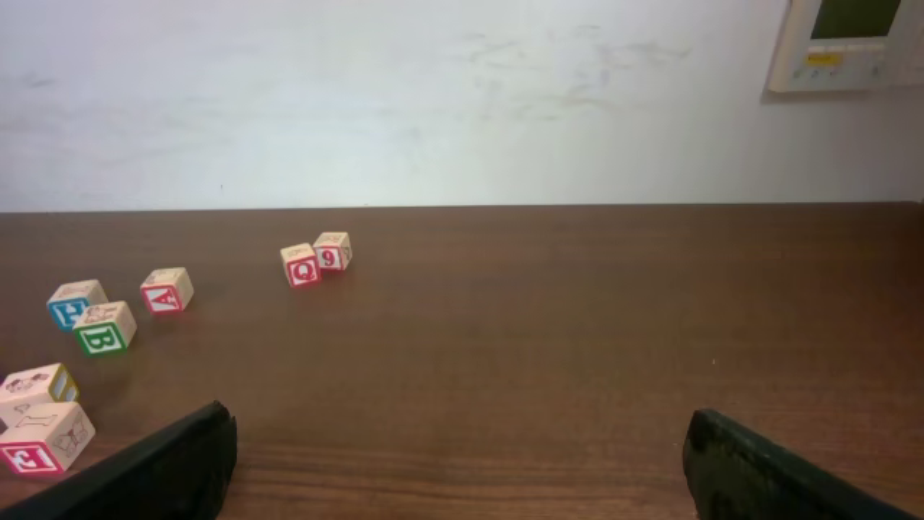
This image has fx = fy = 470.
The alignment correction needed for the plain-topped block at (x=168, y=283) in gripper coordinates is 0.263 m to the left and 0.123 m down.
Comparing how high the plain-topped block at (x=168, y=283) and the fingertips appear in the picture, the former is higher.
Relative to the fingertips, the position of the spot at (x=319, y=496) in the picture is lower.
